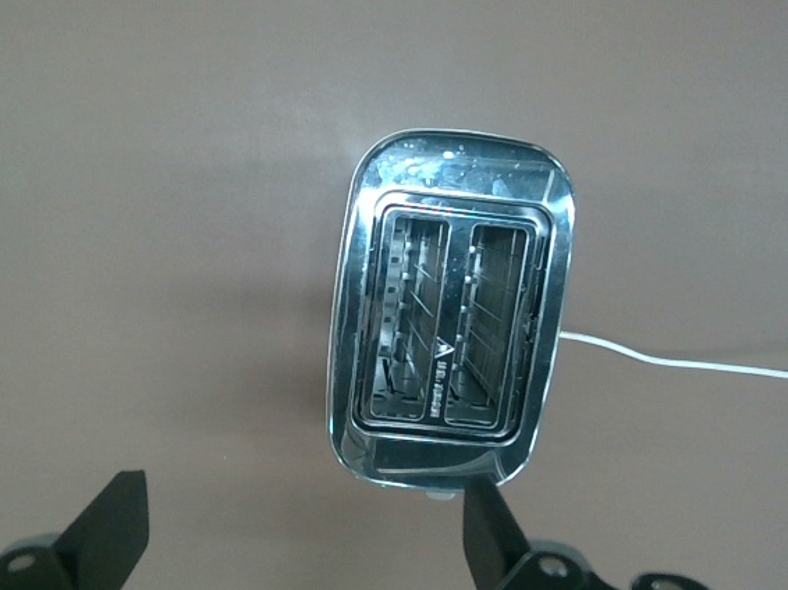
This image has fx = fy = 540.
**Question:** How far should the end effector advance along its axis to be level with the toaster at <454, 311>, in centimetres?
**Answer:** 20.3 cm from the fingertips.

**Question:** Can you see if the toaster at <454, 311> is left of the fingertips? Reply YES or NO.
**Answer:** NO

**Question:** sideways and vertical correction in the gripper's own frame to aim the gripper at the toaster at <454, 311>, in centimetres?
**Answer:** It's 8.6 cm to the right and 2.3 cm up in the gripper's frame.

